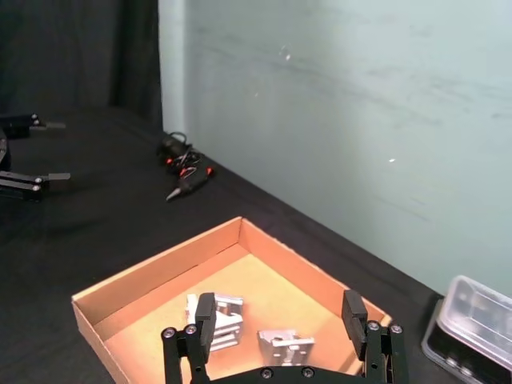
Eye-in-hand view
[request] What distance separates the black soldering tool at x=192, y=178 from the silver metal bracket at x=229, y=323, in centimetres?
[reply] roughly 27.9 cm
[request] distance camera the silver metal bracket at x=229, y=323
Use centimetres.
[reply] Maybe 25.8 cm.
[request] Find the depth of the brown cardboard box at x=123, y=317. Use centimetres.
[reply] The depth is 28.9 cm.
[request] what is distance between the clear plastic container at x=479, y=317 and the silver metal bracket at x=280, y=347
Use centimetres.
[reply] Around 19.7 cm, point to point.
